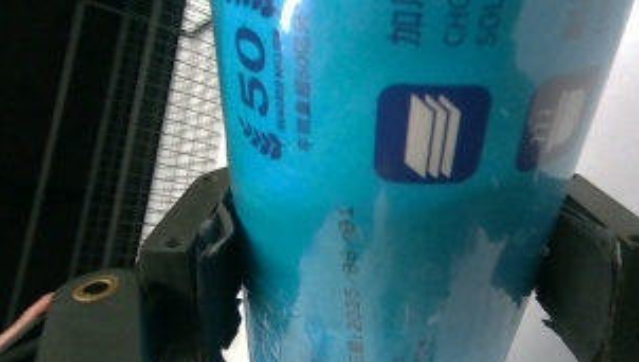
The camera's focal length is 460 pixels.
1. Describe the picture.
A shiny blue package with printed text and icons sits between two dark gripper jaws, with a wire mesh and a dark area on the left and a pale surface on the right.
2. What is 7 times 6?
Seven times six is 42.
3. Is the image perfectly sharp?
No, it looks somewhat soft and grainy, with parts of the scene blurred.
4. How far would I have to move to get from pixel 339,291 to the blue package at 405,147 in a straight line?
Roughly 0.025 meters
5. Estimate the distance from the camera to pixel 339,291.
Roughly 0.068 meters
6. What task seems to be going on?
A gripper seems to be grasping or holding a packaged item between its jaws.
7. Pick the farther one: pixel 390,113 or pixel 329,341.
Pixel 329,341
